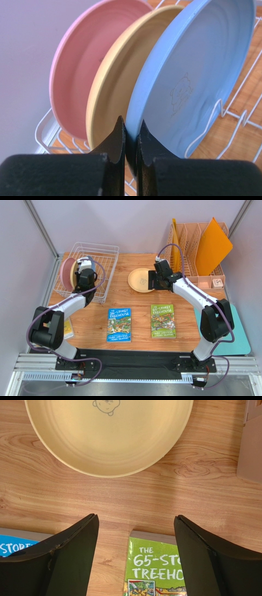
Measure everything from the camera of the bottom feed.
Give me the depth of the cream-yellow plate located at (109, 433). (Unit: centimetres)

Maybe 25.0cm.

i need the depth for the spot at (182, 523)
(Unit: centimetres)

12.3cm.

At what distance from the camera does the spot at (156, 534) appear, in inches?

Approximately 10.6in.

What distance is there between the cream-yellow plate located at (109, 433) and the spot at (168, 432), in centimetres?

Approximately 7.9cm.

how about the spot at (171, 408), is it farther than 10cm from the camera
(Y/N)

Y.

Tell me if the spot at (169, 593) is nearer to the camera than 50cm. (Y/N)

Y.

